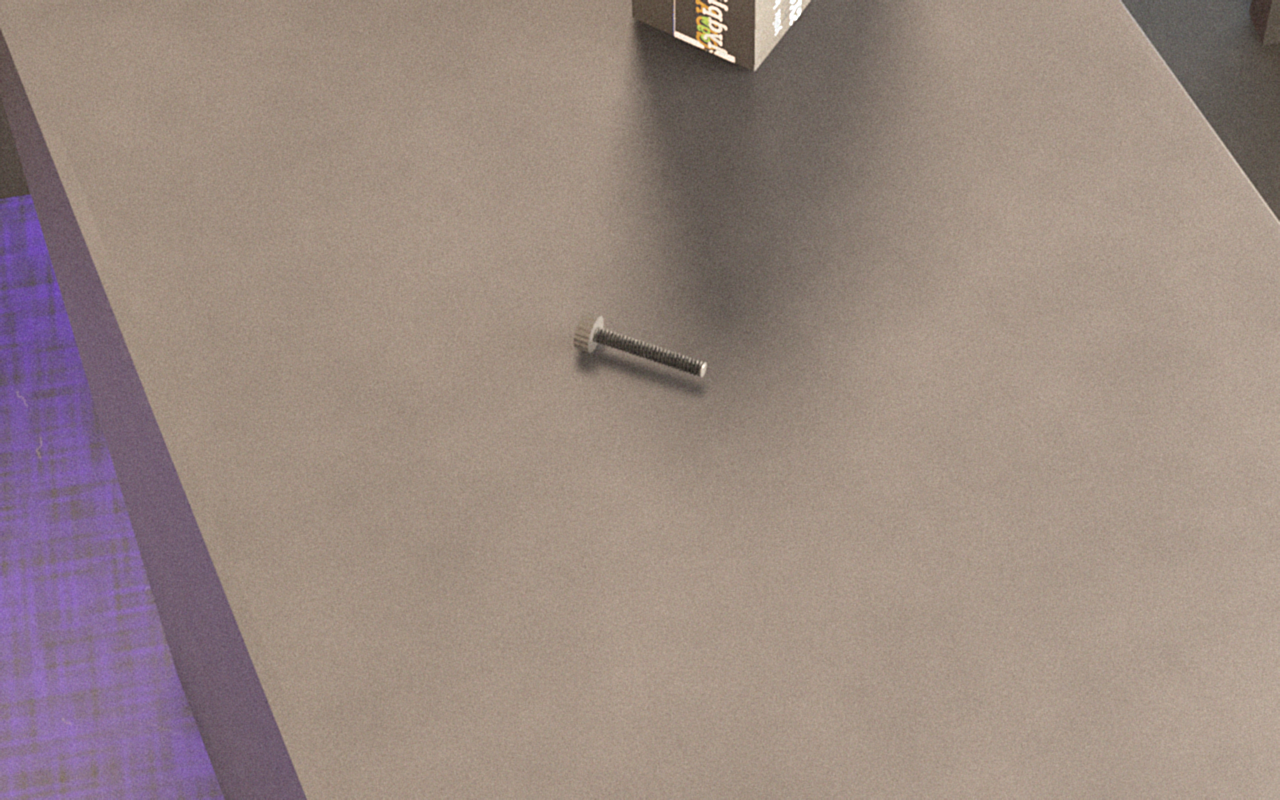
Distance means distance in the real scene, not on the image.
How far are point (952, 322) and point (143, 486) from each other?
305mm

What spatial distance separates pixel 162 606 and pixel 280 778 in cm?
40.9

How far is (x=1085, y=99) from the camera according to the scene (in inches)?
29.60

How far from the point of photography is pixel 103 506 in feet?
4.181

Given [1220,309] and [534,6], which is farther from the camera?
[534,6]

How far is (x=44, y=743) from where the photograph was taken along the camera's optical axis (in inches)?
47.46

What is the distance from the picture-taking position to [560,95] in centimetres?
75.7

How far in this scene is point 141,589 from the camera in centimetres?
124.9

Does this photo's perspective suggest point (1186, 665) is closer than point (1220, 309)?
Yes

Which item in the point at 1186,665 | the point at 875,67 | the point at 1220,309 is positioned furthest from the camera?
the point at 875,67

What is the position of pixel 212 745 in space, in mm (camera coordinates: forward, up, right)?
(1107, -133, -164)

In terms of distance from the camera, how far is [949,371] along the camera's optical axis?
702mm

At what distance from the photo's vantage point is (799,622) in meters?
0.661

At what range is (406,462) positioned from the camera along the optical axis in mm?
690

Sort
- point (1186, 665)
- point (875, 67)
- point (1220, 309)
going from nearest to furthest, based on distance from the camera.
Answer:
point (1186, 665) → point (1220, 309) → point (875, 67)

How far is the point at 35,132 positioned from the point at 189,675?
34.7cm

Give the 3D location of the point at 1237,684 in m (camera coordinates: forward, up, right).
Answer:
(0.649, -0.064, 0.135)

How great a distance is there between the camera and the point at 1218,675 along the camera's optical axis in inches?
25.62

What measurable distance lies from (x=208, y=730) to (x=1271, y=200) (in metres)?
1.565

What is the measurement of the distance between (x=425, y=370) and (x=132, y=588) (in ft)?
1.889

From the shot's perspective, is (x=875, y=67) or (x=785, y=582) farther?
(x=875, y=67)

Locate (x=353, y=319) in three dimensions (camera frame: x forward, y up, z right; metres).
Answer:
(0.715, 0.020, -0.071)

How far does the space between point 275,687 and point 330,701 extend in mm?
13
